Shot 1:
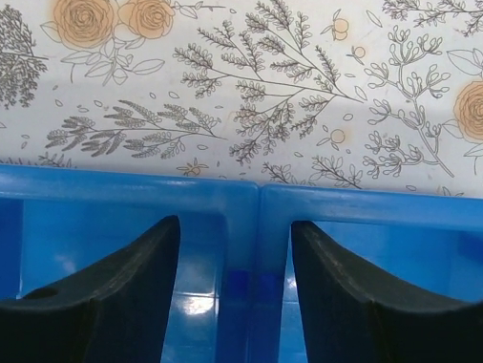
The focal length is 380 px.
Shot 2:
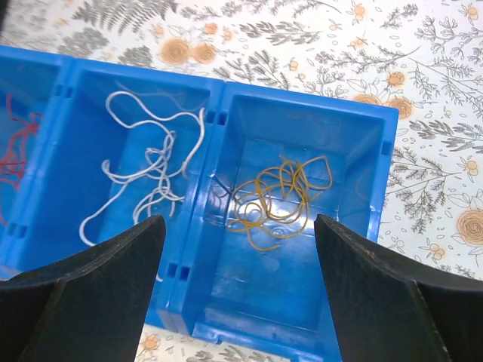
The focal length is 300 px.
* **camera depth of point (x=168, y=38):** 40.8 cm
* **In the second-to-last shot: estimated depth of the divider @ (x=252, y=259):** 13.0 cm
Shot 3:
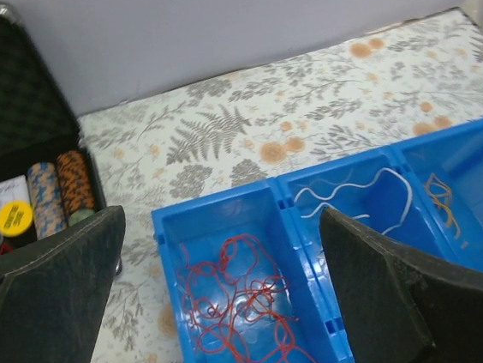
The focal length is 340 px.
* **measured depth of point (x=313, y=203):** 46.2 cm
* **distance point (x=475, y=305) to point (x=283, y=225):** 32.2 cm
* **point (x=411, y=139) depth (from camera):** 43.1 cm
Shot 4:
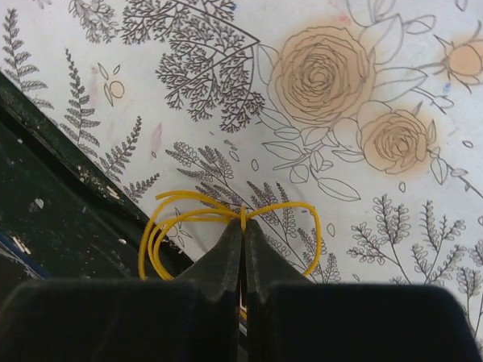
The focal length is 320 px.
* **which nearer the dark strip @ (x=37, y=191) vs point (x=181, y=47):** point (x=181, y=47)
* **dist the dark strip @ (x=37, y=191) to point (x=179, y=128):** 9.8 cm
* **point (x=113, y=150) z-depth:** 15.6 cm
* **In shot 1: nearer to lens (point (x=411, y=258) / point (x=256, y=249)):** point (x=256, y=249)
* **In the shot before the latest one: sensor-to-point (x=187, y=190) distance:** 51.5 cm
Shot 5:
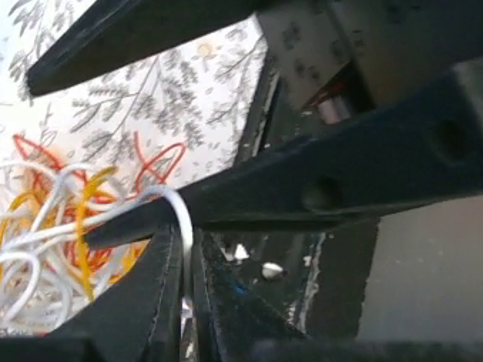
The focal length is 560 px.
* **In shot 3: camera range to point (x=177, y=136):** 55.6 cm
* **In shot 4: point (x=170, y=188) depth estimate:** 15.8 cm
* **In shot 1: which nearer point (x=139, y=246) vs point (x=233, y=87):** point (x=139, y=246)
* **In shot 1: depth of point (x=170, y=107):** 23.5 cm
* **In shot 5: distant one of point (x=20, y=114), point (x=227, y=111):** point (x=227, y=111)
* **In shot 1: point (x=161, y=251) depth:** 11.5 cm
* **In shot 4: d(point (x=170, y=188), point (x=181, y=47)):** 6.5 cm
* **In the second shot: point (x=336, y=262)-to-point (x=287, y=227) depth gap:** 23.0 cm
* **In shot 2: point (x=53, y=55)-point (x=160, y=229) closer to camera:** point (x=160, y=229)
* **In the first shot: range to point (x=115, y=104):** 23.3 cm
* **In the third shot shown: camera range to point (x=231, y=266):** 46.3 cm
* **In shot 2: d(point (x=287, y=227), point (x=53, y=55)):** 30.2 cm
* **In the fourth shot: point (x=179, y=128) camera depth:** 14.6 cm
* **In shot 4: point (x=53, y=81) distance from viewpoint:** 15.0 cm
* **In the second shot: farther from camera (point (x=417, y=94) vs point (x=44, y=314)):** point (x=417, y=94)
